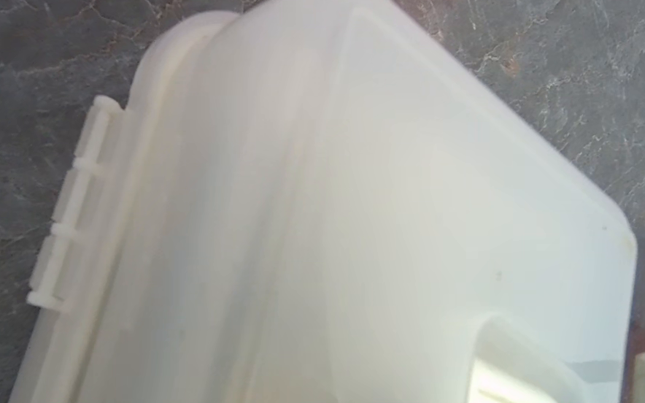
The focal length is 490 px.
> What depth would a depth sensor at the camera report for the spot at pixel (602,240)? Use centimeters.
16.3
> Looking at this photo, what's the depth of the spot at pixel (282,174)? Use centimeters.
8.5
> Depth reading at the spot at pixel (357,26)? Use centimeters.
9.8
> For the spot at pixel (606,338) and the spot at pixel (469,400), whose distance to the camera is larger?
spot at pixel (606,338)
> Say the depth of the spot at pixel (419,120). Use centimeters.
10.8
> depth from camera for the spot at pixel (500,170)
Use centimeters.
12.7
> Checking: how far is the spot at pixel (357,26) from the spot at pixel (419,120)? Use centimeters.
2.3
